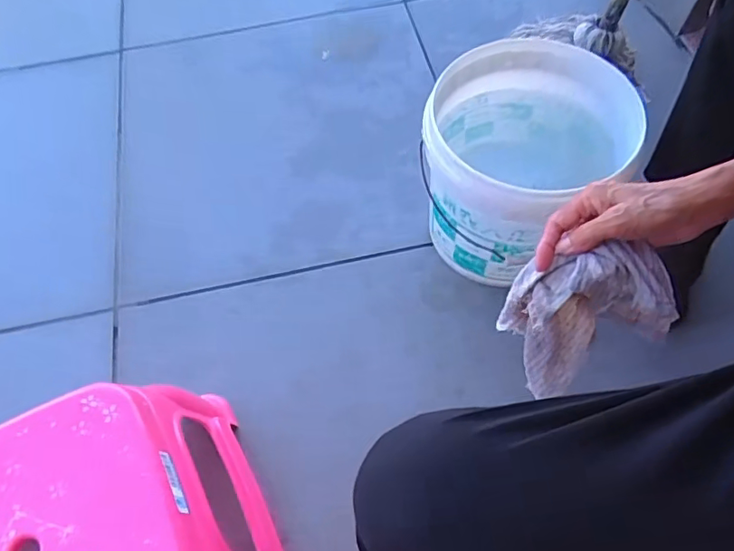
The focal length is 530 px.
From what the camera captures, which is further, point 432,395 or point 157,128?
point 157,128

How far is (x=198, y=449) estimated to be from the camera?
68.3cm

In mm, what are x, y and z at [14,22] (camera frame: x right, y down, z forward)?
(-905, -650, 1374)

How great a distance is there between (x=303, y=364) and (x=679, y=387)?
538mm

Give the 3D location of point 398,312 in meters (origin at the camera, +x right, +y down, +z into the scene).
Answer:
(0.047, 0.055, 0.798)

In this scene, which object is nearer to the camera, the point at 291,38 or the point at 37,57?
the point at 291,38

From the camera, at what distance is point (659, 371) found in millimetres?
736

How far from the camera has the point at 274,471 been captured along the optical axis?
0.703 m

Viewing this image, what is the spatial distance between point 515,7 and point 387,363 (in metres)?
0.726

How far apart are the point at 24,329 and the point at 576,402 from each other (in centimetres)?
77.0

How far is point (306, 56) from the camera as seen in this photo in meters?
0.989

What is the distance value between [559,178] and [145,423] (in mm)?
662

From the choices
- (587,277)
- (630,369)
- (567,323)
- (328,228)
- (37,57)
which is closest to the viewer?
(587,277)

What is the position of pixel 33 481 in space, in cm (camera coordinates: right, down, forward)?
(-28.2, 17.4, 45.2)

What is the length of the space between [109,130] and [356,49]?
46.2cm

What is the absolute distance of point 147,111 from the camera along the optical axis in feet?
3.046

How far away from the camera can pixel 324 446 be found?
28.85 inches

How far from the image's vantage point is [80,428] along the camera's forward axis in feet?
1.549

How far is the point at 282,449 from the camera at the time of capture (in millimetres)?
723

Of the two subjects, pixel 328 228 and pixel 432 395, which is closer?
pixel 432 395

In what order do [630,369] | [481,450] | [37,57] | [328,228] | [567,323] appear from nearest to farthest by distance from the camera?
[481,450] < [567,323] < [630,369] < [328,228] < [37,57]

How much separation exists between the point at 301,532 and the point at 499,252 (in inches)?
17.10

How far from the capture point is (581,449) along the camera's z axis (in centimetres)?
27.9
